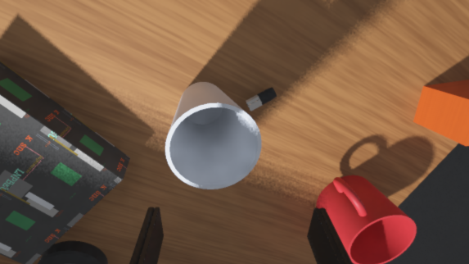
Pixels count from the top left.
The end effector points straight at the plug after shifting four centimetres right and one centimetre up.
To face the spot at pixel x=226, y=75 head-on, the hand should translate zero centimetres left and four centimetres up.
Out of the cup at x=211, y=138 and the box at x=23, y=163, the TCP is closer to the cup.
In the gripper's forward direction, the gap from the tips to the mug at x=352, y=221 measures twelve centimetres.
For the fingers to line up with the mug at x=352, y=221, the hand should shift fifteen centimetres right.
The plug lies ahead of the gripper tips, along the gripper axis, by seventeen centimetres.
The gap from the gripper tips to the spot at pixel x=286, y=152 is around twenty-one centimetres.
